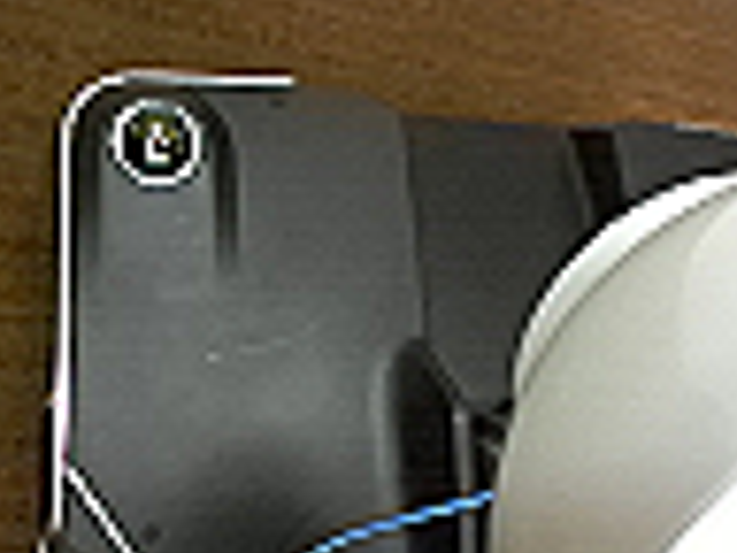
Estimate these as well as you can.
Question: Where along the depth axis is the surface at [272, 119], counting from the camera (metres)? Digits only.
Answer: 0.481

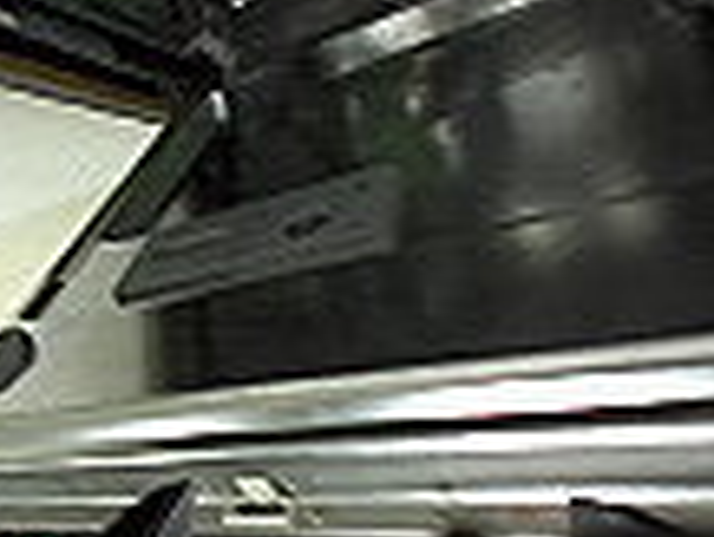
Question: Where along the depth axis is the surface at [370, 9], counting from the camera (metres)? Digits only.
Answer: 0.713

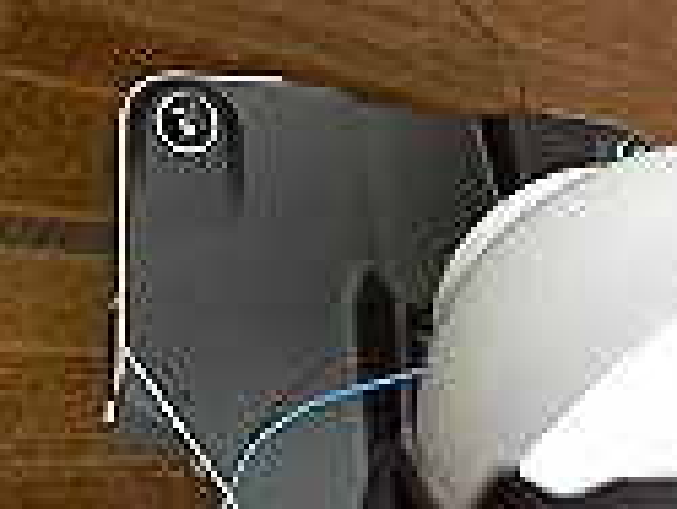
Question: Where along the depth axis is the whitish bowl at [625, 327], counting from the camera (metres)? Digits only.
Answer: 0.129

